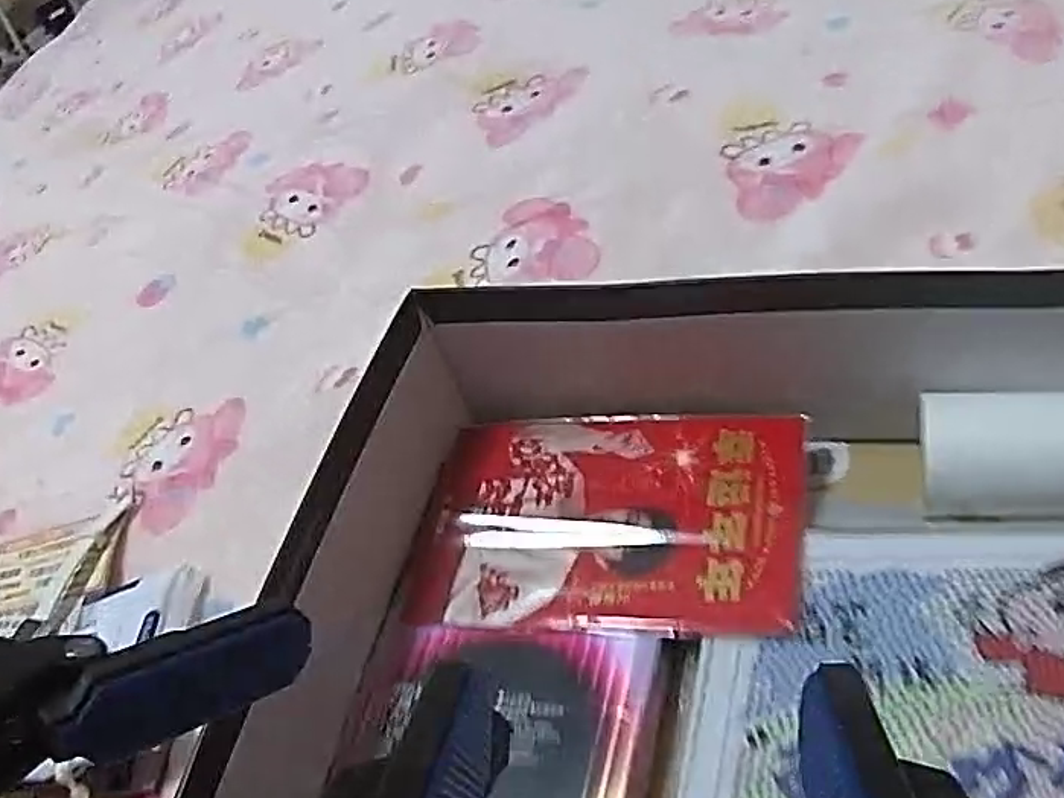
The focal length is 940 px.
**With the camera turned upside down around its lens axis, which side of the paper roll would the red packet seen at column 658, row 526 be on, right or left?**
Right

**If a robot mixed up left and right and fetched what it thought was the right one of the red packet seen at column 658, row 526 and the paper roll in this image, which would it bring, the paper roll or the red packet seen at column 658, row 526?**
The red packet

